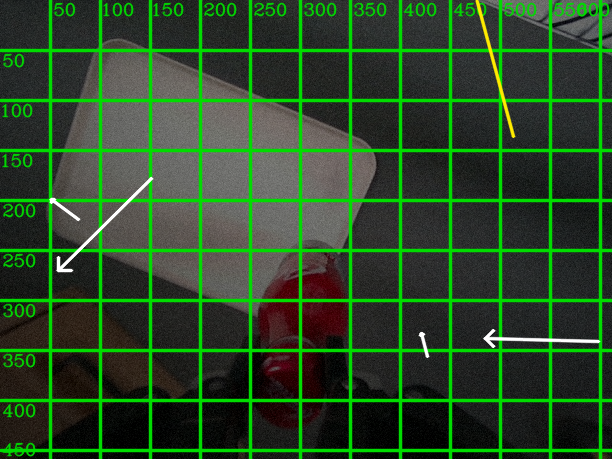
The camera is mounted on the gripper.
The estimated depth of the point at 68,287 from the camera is 50.9 centimeters.
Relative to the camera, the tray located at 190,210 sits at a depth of 49.1 centimeters.
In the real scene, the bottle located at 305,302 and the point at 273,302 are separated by 1.6 centimeters, point to point.
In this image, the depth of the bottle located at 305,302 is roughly 17.9 centimeters.
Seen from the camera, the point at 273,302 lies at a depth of 18.0 centimeters.
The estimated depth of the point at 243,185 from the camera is 48.5 centimeters.
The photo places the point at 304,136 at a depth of 47.4 centimeters.
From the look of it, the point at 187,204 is 49.0 centimeters from the camera.
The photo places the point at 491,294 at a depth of 50.2 centimeters.
